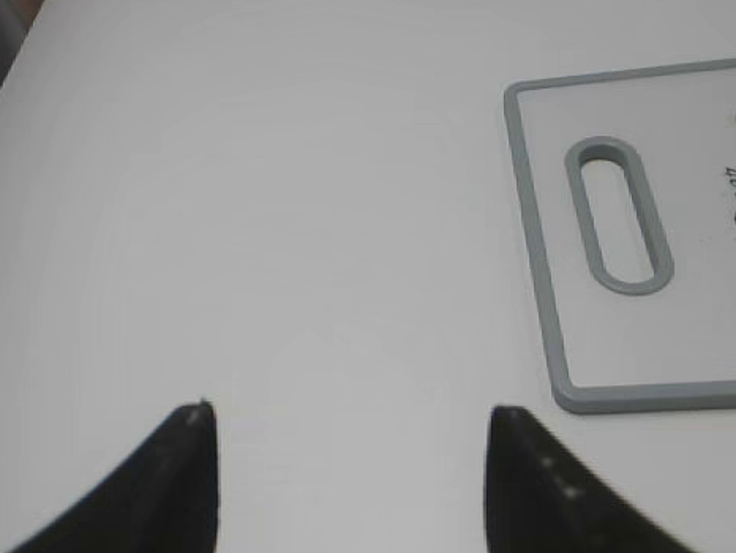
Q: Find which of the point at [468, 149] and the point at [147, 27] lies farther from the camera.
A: the point at [147, 27]
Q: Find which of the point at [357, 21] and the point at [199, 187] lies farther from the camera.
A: the point at [357, 21]
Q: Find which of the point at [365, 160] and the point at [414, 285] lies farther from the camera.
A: the point at [365, 160]
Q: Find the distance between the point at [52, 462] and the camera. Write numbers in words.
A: thirty-eight centimetres
